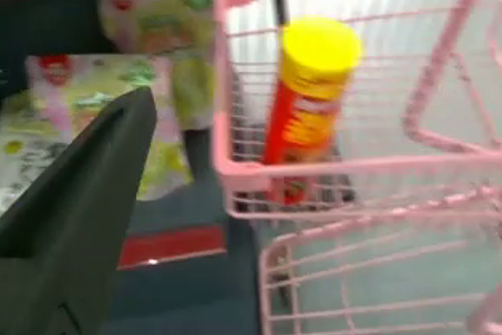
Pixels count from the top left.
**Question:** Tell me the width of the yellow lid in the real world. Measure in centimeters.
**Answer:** Roughly 6.5 cm.

